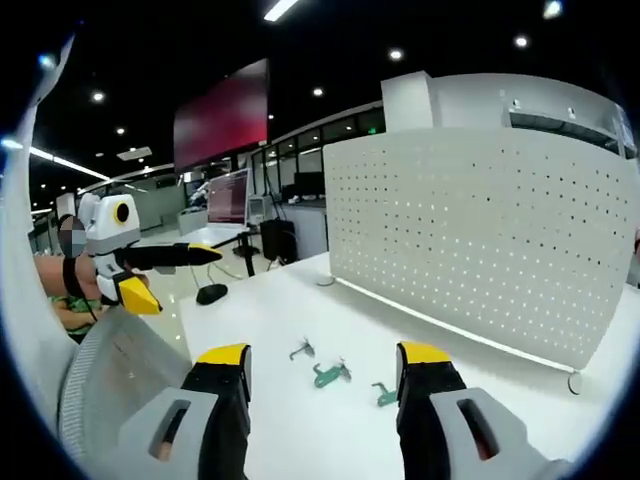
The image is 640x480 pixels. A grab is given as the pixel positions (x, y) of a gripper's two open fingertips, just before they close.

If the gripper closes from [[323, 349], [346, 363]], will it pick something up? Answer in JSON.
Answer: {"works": false, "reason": "slips"}

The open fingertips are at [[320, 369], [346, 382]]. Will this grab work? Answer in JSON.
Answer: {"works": true}

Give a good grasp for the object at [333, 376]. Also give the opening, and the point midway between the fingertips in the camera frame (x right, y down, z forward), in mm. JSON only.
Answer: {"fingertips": [[315, 369], [349, 384]], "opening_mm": 60, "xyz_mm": [13, 196, 275]}

